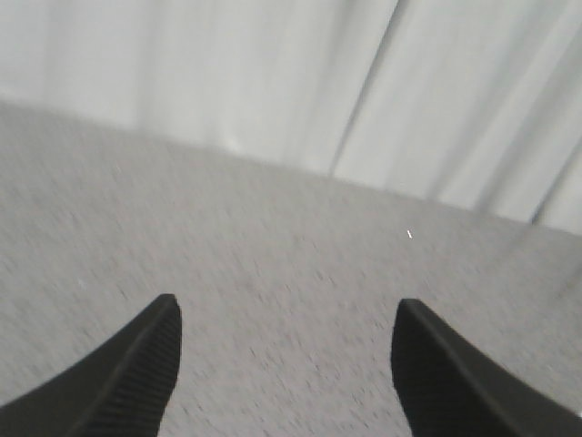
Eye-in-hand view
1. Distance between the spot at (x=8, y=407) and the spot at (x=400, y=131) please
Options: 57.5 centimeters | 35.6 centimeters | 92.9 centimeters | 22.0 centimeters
57.5 centimeters
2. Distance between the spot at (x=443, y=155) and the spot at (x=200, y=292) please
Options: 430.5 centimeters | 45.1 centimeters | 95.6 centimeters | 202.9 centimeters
45.1 centimeters
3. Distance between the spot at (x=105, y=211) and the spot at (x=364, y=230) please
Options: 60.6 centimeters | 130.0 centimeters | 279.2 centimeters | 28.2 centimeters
28.2 centimeters
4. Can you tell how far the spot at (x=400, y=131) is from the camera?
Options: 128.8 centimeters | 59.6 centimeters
59.6 centimeters
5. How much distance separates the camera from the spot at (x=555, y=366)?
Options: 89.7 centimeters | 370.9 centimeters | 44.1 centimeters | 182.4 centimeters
44.1 centimeters
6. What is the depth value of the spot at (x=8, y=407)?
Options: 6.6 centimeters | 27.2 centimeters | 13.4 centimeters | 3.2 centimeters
6.6 centimeters
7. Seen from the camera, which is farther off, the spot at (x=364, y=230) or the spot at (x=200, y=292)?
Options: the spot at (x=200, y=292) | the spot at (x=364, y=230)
the spot at (x=364, y=230)
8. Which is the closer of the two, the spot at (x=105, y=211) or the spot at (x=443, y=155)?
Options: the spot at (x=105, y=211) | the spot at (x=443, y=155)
the spot at (x=105, y=211)
